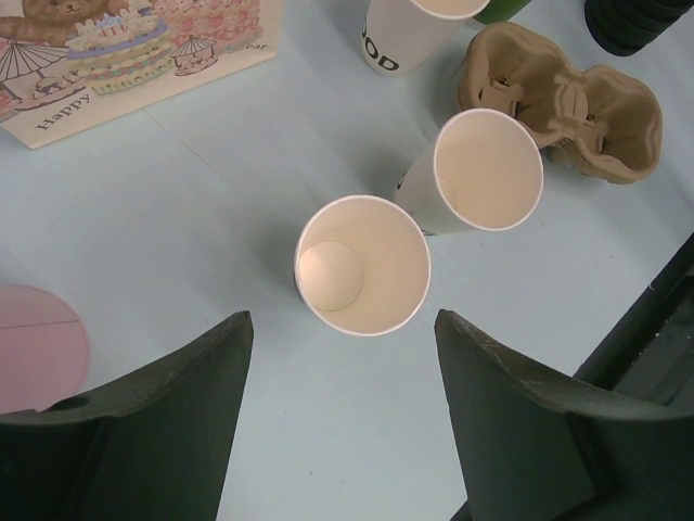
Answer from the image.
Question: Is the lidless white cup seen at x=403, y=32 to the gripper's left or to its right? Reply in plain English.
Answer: Relative to my fingers, the lidless white cup seen at x=403, y=32 is on my right.

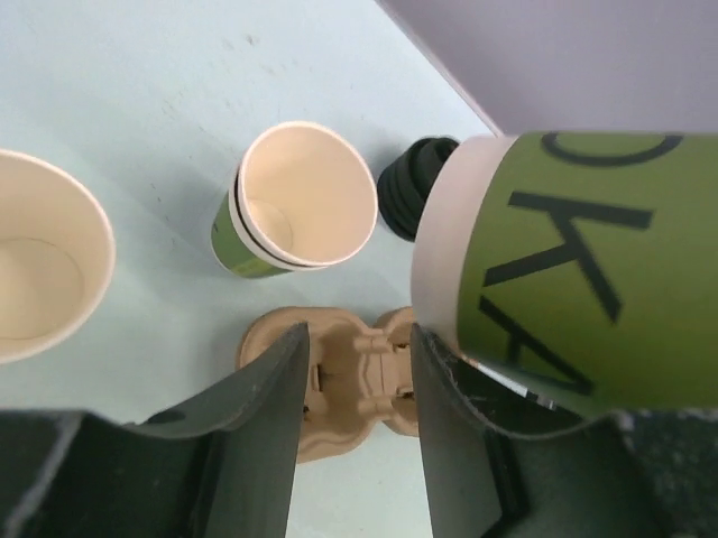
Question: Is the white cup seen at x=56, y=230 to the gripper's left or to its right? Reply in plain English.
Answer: Relative to my fingers, the white cup seen at x=56, y=230 is on my left.

